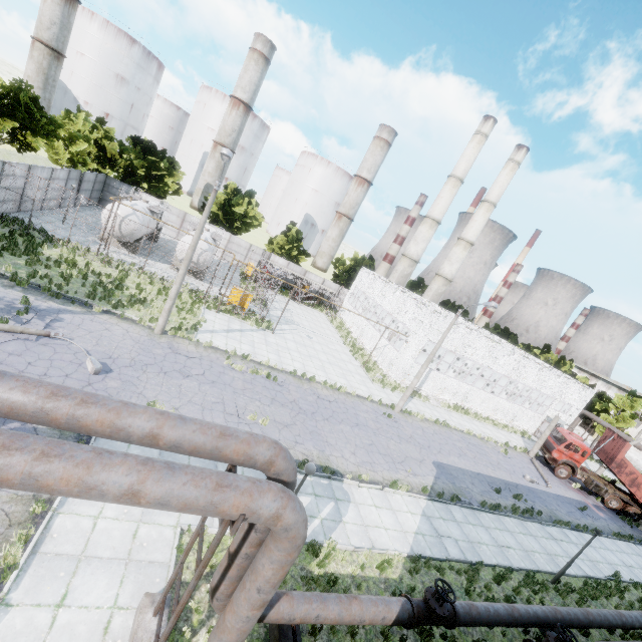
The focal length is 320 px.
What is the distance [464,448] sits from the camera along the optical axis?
2445 cm

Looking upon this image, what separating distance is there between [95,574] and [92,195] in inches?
1587

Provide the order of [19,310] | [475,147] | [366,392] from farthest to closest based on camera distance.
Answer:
[475,147], [366,392], [19,310]

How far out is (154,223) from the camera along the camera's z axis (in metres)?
30.5

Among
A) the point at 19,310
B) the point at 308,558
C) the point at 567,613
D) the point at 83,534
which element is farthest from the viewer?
the point at 19,310

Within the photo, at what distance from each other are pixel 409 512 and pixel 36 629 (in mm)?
12993

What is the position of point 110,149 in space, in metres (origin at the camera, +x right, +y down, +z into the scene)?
(-23.10, -18.80, 35.28)

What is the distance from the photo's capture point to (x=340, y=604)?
799 centimetres

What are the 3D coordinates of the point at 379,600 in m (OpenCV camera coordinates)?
(1.57, 7.47, 8.58)

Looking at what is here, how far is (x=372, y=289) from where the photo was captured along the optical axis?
40000 millimetres

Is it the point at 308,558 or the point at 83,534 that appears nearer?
the point at 83,534

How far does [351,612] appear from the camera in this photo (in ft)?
26.3

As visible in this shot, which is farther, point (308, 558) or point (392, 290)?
point (392, 290)

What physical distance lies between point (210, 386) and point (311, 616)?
34.7ft

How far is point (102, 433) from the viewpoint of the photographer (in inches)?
183

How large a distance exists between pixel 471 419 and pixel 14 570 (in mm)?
33690

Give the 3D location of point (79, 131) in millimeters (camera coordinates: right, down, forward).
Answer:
(-24919, -19531, 33156)

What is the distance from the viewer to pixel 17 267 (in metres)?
17.4

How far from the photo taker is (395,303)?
34312mm

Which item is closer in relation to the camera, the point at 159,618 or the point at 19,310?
the point at 159,618

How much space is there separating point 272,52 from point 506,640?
98.8 metres

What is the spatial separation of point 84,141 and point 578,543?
54.0m

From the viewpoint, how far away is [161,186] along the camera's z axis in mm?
39594
